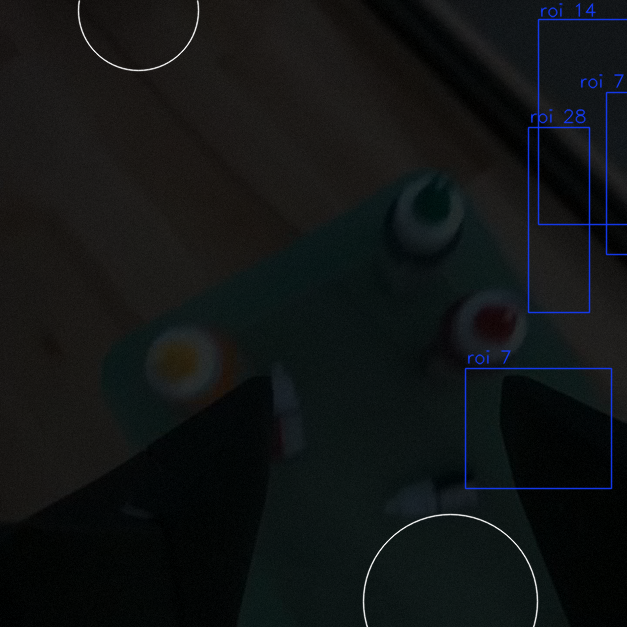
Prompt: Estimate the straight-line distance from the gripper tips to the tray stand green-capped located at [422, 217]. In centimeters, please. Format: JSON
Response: {"result_cm": 13.7}

